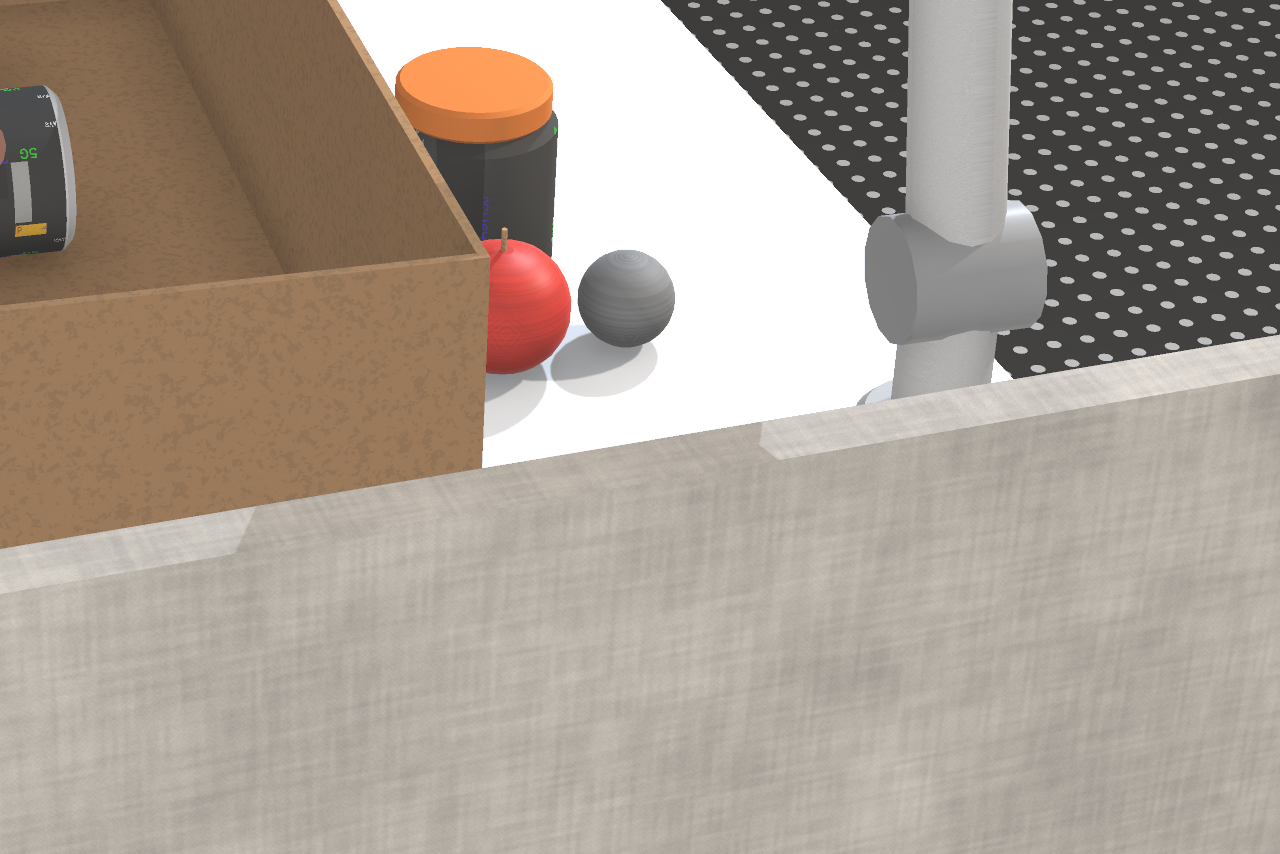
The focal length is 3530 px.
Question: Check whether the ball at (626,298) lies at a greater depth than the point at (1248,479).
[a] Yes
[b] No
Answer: a

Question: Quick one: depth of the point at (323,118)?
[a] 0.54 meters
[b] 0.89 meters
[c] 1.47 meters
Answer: c

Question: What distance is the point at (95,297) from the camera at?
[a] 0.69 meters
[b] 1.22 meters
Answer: b

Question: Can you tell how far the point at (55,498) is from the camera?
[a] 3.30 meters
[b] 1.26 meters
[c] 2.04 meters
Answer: b

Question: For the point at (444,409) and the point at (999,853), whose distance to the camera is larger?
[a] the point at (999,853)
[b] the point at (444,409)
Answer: b

